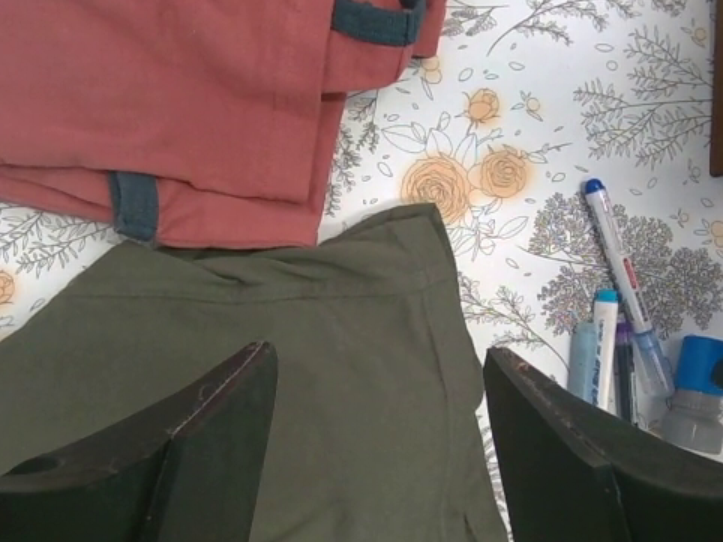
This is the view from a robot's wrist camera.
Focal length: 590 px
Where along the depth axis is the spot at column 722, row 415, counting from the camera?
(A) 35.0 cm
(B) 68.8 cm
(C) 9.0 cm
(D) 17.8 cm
A
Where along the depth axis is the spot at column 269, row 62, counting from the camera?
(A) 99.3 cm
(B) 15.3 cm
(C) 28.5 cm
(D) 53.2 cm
C
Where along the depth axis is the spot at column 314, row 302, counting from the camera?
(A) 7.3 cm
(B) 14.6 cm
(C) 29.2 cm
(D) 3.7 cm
C
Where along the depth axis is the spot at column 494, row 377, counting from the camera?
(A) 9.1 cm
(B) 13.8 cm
B
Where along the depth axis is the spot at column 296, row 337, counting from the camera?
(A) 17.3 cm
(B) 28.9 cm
B
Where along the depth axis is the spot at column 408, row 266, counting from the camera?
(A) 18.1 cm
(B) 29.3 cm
B
